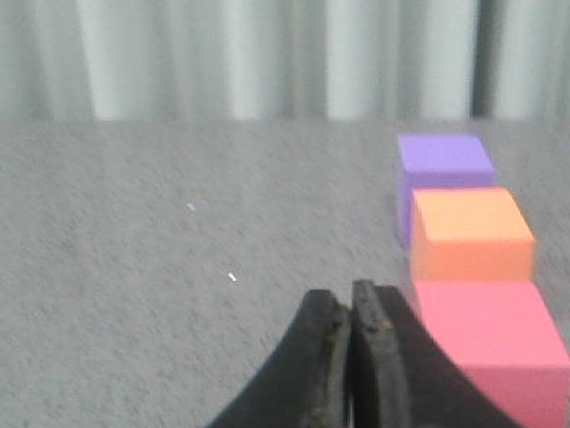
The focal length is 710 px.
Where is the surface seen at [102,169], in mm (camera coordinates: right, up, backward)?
(-152, 38, -616)

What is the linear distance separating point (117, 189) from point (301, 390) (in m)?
0.516

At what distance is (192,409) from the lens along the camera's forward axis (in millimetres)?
368

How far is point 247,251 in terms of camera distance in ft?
1.624

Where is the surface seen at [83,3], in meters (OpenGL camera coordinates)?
(-0.182, 0.191, -0.660)

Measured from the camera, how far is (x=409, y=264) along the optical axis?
0.473 metres

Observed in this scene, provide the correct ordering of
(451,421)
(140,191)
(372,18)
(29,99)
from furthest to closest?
(29,99) > (372,18) > (140,191) > (451,421)

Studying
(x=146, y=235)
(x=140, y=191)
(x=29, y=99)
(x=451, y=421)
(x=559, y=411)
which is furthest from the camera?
(x=29, y=99)

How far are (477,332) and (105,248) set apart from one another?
28.4 cm

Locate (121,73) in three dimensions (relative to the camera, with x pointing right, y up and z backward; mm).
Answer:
(-157, 136, -700)

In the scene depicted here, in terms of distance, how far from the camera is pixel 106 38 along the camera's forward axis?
68.0 centimetres

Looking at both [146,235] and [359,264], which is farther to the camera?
[146,235]

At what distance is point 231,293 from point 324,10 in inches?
13.24

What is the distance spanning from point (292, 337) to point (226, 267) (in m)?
0.378

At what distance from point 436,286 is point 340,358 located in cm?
25.2

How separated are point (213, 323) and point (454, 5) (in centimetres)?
40.3

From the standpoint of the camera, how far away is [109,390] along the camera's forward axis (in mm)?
382

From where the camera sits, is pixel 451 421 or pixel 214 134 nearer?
pixel 451 421

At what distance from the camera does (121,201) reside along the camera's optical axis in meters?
0.565

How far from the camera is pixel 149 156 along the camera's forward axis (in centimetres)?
63.7

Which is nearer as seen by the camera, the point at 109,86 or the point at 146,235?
the point at 146,235

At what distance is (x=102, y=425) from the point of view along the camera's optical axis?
0.362 metres

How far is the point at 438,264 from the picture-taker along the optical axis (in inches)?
15.28
